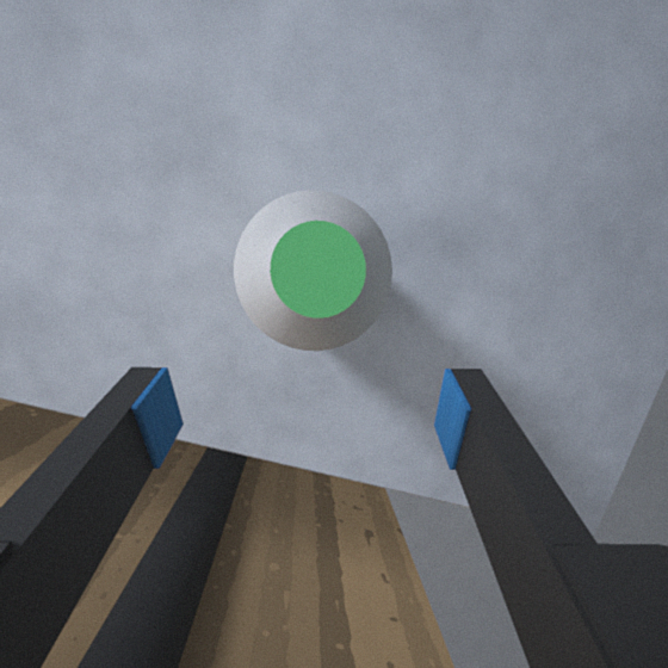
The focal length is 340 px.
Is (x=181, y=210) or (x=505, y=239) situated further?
(x=505, y=239)

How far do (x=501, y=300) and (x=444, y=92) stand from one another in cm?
15.5

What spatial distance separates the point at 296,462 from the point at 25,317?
0.724 feet

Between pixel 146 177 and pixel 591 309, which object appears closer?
pixel 146 177

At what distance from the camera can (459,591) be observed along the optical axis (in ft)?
3.990

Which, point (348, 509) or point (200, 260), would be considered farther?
point (348, 509)

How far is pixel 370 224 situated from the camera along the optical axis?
0.143 m

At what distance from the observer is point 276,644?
403 millimetres

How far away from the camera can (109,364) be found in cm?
24.6

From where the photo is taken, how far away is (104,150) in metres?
0.225

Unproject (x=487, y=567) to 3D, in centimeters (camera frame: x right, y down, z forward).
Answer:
(55.0, 83.6, 121.0)

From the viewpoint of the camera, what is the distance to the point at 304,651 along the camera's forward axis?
40.5 centimetres

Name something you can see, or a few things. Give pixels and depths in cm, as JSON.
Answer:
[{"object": "bottle", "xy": [313, 270], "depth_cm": 10.5}]

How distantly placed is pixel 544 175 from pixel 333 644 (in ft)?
1.831

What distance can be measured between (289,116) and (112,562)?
0.559 metres

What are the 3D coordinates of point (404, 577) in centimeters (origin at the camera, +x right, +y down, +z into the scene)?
(11.9, 40.7, 56.4)

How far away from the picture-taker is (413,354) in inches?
10.41

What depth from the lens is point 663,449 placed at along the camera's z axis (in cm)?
119.6
